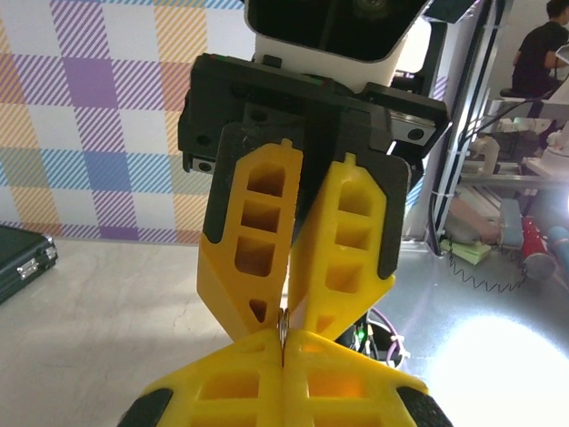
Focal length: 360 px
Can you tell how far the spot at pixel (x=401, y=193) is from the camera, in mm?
112

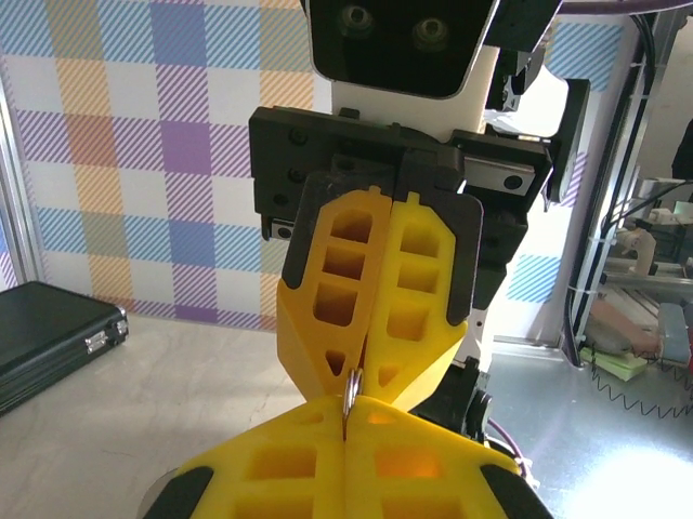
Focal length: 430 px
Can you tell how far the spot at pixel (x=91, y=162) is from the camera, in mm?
764

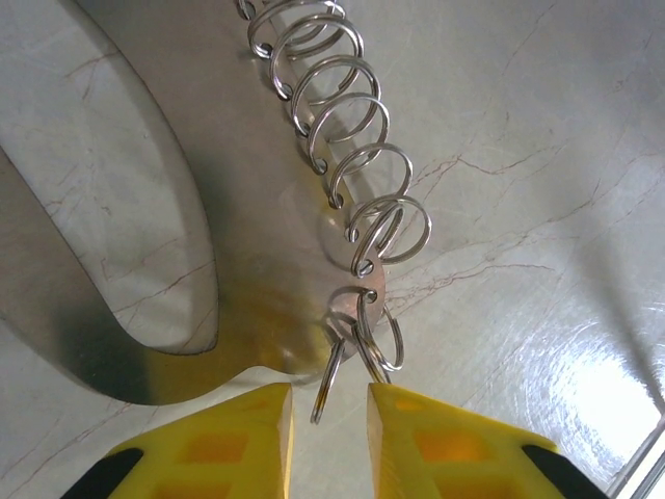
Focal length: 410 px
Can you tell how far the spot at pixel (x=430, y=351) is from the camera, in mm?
130

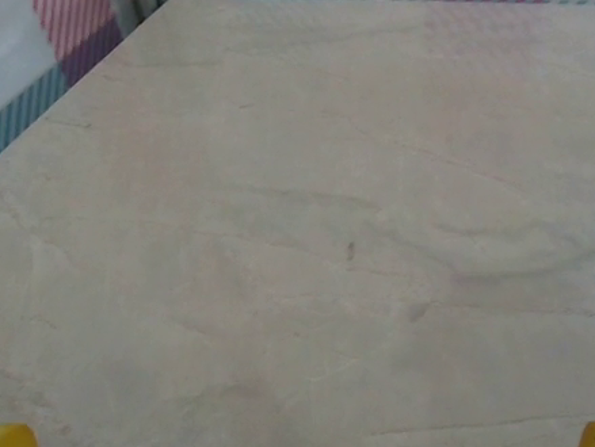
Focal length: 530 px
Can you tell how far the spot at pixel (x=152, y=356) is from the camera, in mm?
200

